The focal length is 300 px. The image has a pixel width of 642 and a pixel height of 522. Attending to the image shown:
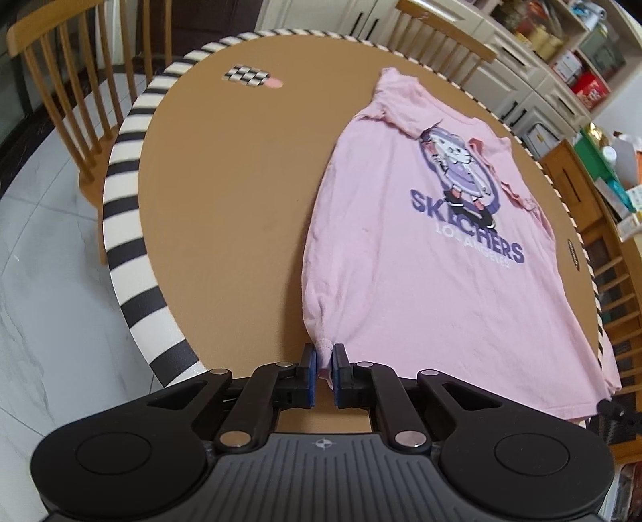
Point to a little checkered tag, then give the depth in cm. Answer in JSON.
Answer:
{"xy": [247, 76], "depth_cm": 34.8}

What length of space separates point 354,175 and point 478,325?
20.7 cm

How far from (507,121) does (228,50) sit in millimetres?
1474

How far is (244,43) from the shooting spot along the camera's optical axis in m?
0.396

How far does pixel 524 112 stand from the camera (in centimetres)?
115.1

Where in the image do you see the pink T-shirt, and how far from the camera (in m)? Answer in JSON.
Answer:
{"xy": [421, 261], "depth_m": 0.295}

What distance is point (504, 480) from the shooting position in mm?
41

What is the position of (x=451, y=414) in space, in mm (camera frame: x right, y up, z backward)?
(32, -35, -67)

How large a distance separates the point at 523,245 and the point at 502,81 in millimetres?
1239

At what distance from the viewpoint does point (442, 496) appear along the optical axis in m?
0.041

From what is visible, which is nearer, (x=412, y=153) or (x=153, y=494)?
(x=153, y=494)

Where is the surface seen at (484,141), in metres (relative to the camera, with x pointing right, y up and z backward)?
(0.313, 0.270, -0.499)

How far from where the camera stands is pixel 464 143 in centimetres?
46.3

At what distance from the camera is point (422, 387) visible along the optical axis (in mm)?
91

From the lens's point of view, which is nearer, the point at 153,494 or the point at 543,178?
the point at 153,494

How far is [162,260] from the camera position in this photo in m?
0.207

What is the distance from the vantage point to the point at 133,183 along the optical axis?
0.705ft

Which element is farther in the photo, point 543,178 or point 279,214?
point 543,178

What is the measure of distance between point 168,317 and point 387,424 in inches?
6.87
